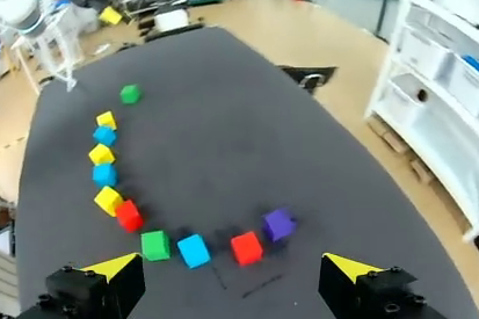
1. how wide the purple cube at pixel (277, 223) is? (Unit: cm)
3.7 centimetres.
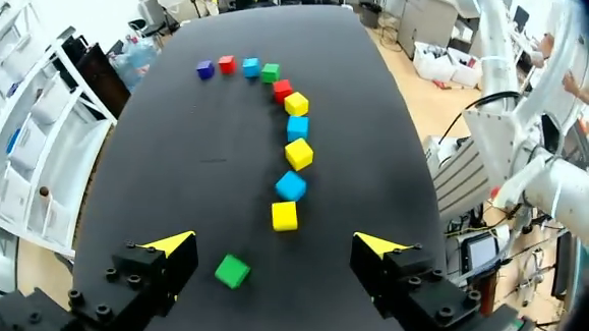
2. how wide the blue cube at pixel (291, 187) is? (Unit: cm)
3.5 centimetres.
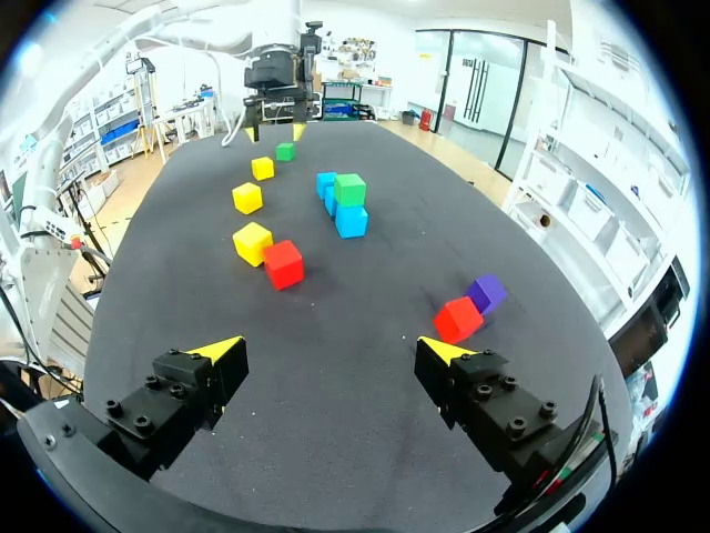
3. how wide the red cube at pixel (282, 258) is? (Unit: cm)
3.4 centimetres.
